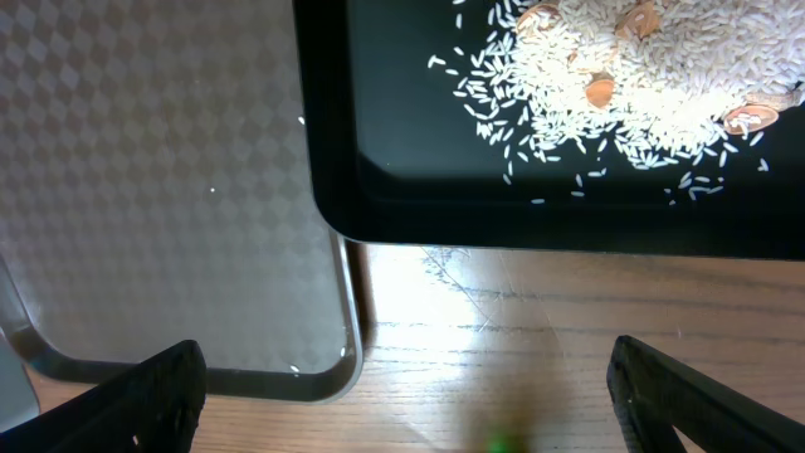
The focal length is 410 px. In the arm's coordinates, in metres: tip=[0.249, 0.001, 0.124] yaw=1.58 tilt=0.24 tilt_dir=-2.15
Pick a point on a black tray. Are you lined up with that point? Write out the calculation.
Black tray: at (409, 188)
Going straight down, the gripper lands at: (447, 227)
Gap right in the image ≈ -0.023 m
Gap up in the image ≈ 0.014 m
Image right, in the arm's axes = (cos(yaw), sin(yaw)) = (cos(1.58), sin(1.58)) = (-0.009, 1.000)
Image up, in the arm's axes = (-sin(yaw), cos(yaw)) = (-1.000, -0.009)
Move = gap right × image right + gap up × image up = -0.023 × (-0.009, 1.000) + 0.014 × (-1.000, -0.009) = (-0.014, -0.023) m
New position = tip + move = (0.249, 0.001) + (-0.014, -0.023) = (0.235, -0.022) m
Distance to move = √((-0.014)² + (-0.023)²) = 0.027 m
Lined up (within 0.02 m)? 0.027 ≥ 0.02, so no
